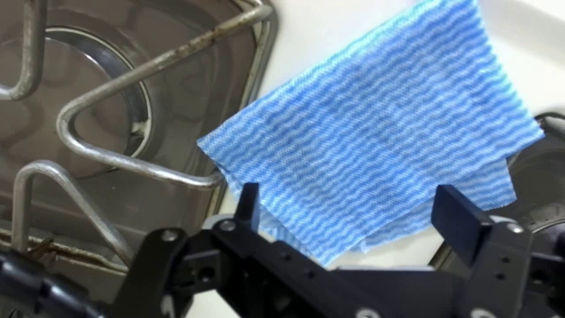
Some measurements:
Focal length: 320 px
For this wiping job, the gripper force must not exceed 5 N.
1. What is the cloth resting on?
The cloth is resting on a white surface next to the metal bars.
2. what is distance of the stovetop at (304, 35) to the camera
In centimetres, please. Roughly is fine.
approx. 19 cm
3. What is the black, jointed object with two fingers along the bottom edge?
A robot gripper
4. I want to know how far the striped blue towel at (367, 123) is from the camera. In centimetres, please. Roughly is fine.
approx. 20 cm
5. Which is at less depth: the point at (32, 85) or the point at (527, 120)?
the point at (32, 85)
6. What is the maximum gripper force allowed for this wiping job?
5 N
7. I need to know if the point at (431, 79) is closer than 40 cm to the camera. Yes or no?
yes
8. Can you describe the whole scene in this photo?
A folded blue and white cloth lies on a white surface, with black gripper fingers reaching in from the bottom edge. To the left is a brownish metal recess with bent metal bars over a round fitting, which looks like part of a stovetop. Part of another dark recess shows at the right edge.
